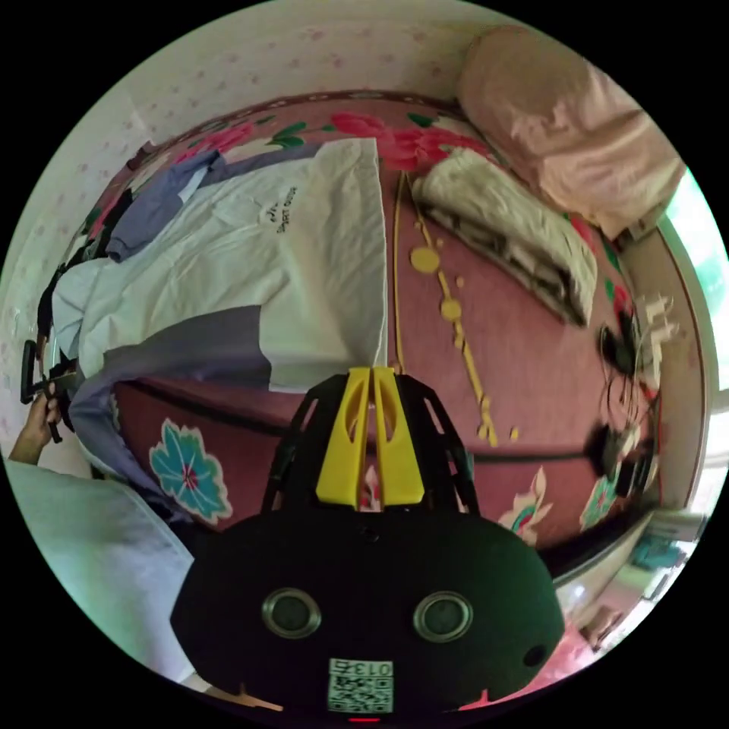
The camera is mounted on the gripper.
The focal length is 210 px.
For this image, is pixel (x=421, y=463) less than 150 mm away from the camera?
Answer: Yes.
For this image, is pixel (x=464, y=410) less than 600 mm away from the camera?
Answer: Yes.
For this image, is pixel (x=492, y=427) less than 160 mm away from the camera?
Answer: No.
For this image, is pixel (x=399, y=464) less than 39 mm away from the camera?
Answer: No.
